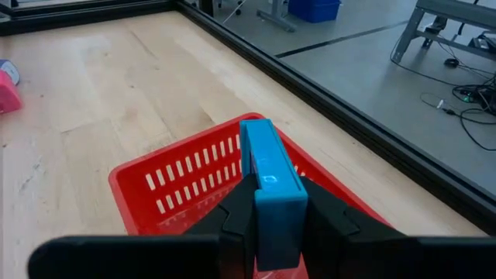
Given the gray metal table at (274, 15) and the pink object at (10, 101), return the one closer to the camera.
I'd say the pink object.

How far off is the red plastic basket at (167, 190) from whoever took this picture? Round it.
0.18 metres or so.

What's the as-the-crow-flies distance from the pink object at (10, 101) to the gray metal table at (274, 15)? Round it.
3.09 metres

